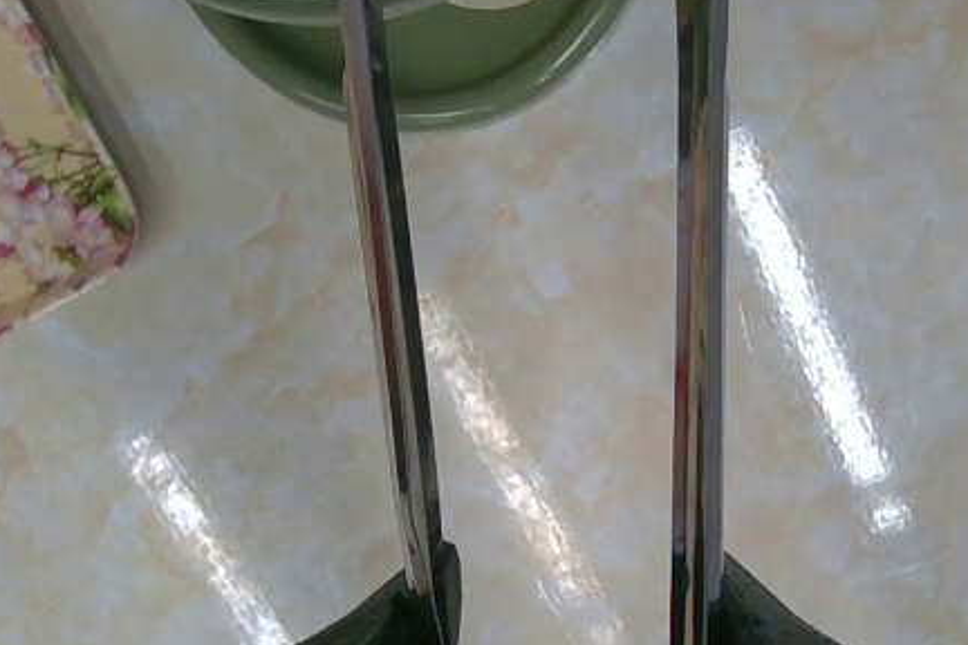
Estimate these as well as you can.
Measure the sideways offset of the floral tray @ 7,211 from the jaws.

left by 0.206 metres

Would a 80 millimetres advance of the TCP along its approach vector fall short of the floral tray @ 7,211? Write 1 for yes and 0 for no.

1

